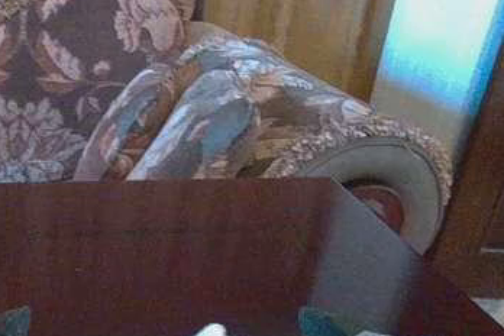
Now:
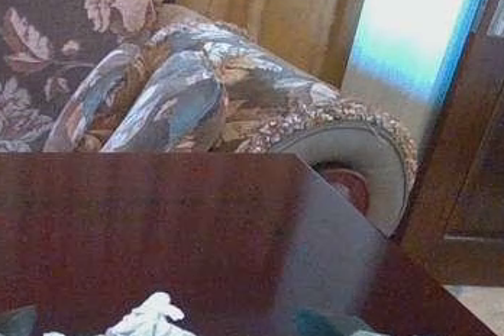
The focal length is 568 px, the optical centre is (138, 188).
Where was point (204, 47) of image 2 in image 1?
[234, 65]
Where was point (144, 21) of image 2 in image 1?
[173, 39]
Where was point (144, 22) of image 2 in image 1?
[173, 41]
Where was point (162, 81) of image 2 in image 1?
[194, 101]
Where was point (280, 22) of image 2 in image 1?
[307, 35]
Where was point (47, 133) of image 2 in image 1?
[79, 152]
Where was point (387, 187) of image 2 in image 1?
[421, 202]
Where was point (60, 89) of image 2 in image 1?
[91, 108]
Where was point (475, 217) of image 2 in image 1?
out of view
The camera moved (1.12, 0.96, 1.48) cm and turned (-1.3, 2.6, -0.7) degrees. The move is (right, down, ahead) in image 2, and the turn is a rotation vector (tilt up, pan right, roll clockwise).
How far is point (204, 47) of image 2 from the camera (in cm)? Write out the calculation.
Same point in image 1: (234, 65)
Lens distortion: small
With the camera's turn undone = (234, 65) rotated by (1.3, -2.6, 0.7) degrees = (210, 53)
Disparity in x = 210 − 204 = 6 px, too small to triangulate
Depth by eye ≈ 115.0 cm
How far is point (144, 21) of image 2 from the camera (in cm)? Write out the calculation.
Same point in image 1: (173, 39)
Lens distortion: small
With the camera's turn undone = (173, 39) rotated by (1.3, -2.6, 0.7) degrees = (149, 26)
Disparity in x = 149 − 144 = 5 px, too small to triangulate
Depth by eye ≈ 125.5 cm
